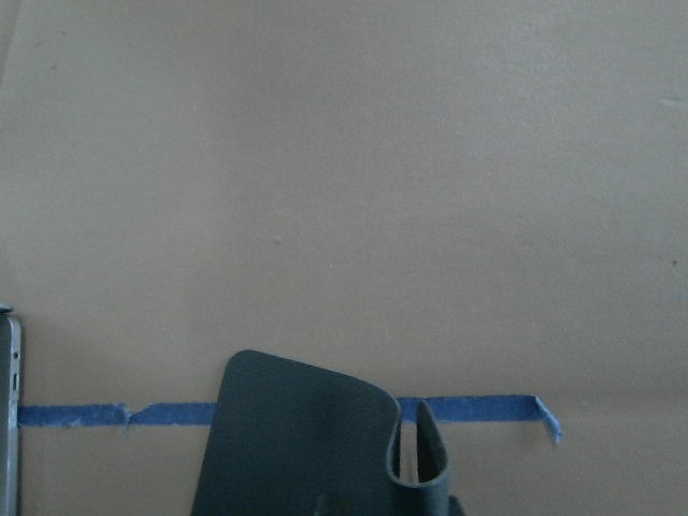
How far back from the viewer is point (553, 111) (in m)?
0.207

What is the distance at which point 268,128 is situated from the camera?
0.767 feet

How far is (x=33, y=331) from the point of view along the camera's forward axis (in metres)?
0.246

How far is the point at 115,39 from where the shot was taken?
0.840 ft

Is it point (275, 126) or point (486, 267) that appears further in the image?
point (275, 126)

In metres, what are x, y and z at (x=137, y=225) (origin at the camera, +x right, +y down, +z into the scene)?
(-0.101, -0.015, 0.242)

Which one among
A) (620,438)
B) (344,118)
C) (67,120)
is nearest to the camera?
(620,438)

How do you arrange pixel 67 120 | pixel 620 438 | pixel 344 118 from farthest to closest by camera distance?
1. pixel 67 120
2. pixel 344 118
3. pixel 620 438

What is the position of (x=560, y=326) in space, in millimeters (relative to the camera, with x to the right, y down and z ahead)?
(85, 27, 195)

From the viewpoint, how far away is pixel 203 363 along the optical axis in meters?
0.225

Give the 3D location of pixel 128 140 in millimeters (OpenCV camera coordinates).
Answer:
(-108, -58, 249)

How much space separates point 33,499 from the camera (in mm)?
233

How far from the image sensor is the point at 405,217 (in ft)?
0.704

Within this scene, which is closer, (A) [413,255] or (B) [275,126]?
(A) [413,255]

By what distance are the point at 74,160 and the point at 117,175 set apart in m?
0.027

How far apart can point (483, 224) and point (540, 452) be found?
9.2 cm

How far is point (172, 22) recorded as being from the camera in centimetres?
25.0

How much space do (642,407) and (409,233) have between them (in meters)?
0.111

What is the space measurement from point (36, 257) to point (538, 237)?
0.791ft

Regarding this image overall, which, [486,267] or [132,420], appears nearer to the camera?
[486,267]

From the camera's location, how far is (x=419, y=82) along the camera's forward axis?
0.221 meters

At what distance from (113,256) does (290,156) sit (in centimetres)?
10.0

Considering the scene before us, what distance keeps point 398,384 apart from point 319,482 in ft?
0.166
